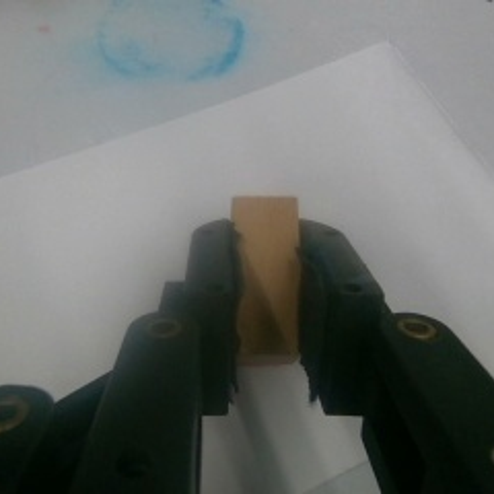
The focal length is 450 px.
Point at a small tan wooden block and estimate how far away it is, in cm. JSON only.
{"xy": [262, 215], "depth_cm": 9.9}
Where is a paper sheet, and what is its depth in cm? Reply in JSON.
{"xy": [68, 231], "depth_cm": 12.2}
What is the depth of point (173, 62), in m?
0.144
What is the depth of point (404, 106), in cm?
14.0
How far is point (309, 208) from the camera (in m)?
0.126
